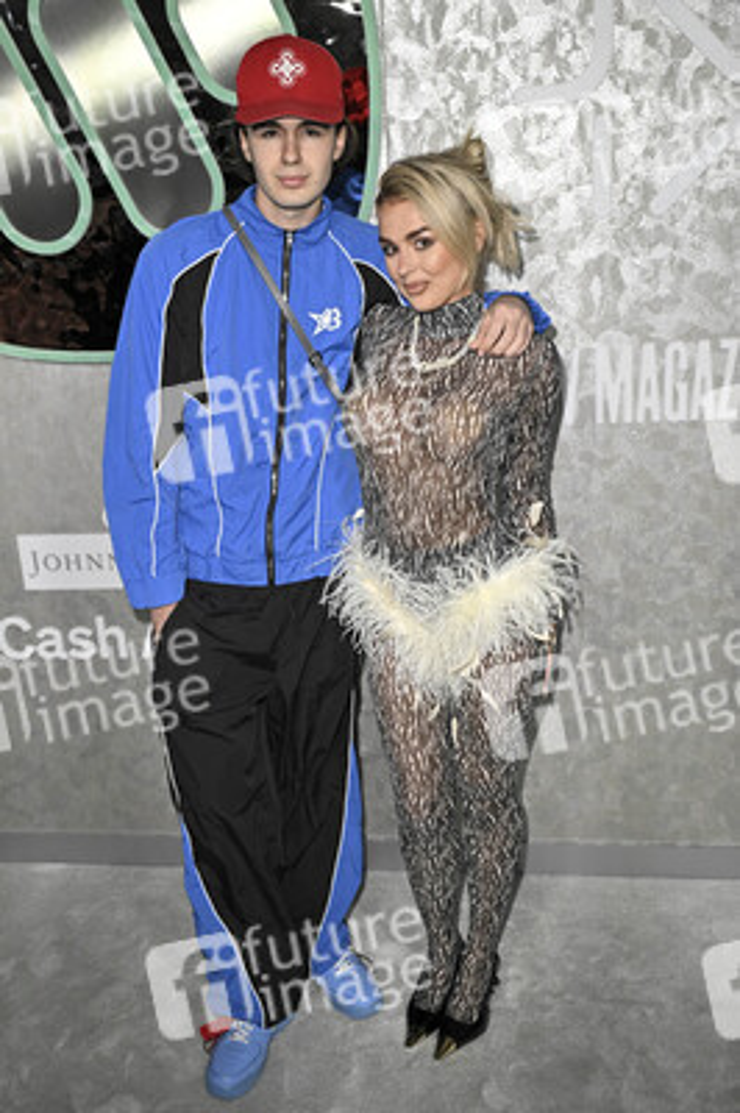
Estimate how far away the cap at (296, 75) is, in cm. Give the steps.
Edges: (235, 80), (342, 80)
Physical span ≈ 17.6 cm
Span in pixels = 342 − 235 = 107 px
Focal length ≈ 1080 px
Depth = focal length × physical span ÷ span in pixels = 1080 × 17.6 ÷ 107 = 177.6 cm
